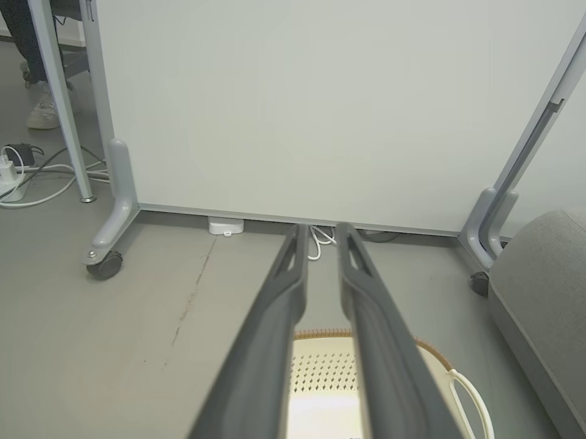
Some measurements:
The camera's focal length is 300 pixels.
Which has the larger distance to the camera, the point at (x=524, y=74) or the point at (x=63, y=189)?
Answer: the point at (x=63, y=189)
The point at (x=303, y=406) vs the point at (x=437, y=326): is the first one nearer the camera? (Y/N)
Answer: Y
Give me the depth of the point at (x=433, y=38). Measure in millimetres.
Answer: 570 mm
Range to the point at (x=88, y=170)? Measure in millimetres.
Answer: 1077 mm
